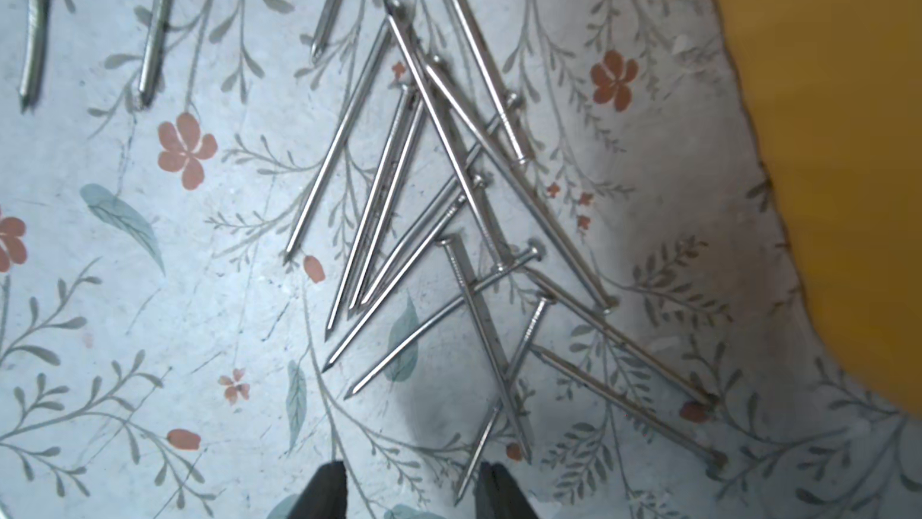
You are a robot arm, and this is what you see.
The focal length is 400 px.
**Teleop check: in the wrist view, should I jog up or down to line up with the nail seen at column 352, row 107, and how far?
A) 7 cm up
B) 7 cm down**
A

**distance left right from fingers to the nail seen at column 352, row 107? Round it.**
2 cm to the left.

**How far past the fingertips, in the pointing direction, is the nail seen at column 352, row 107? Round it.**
6 cm.

